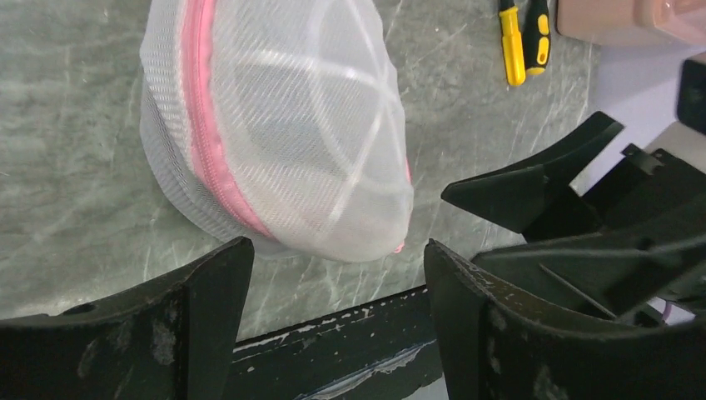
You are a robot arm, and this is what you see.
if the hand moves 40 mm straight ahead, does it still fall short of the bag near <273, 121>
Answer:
No
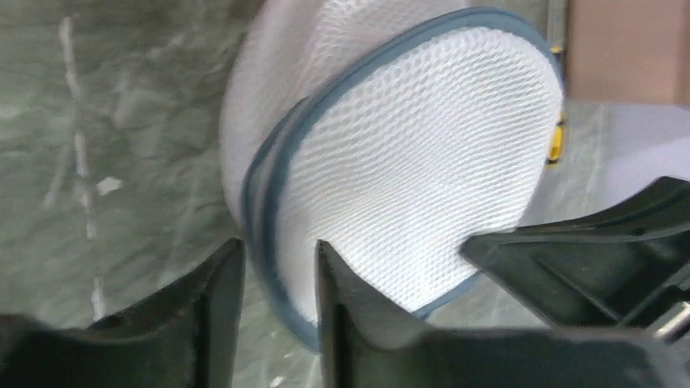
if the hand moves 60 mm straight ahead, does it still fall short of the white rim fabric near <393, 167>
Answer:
No
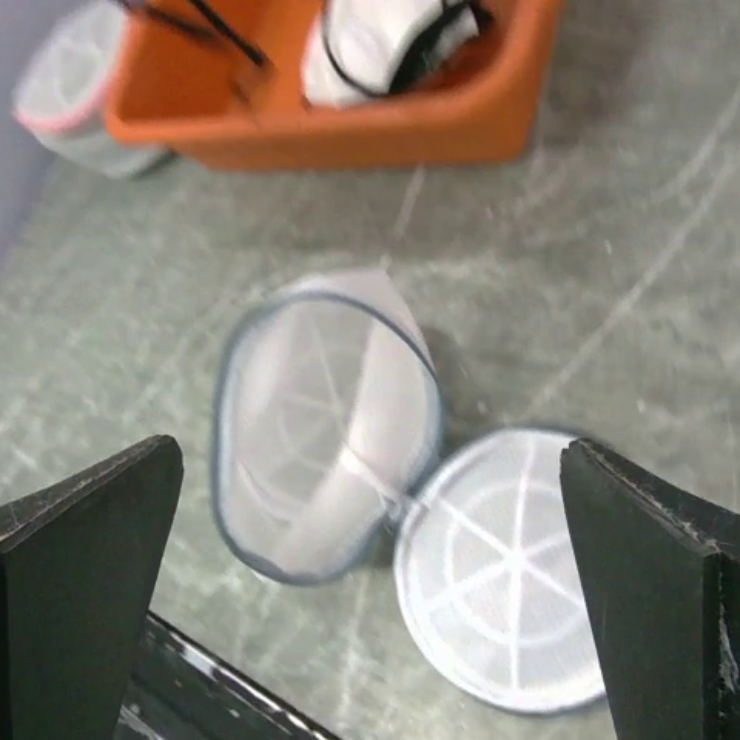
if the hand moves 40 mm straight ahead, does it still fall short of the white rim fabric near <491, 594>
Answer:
Yes
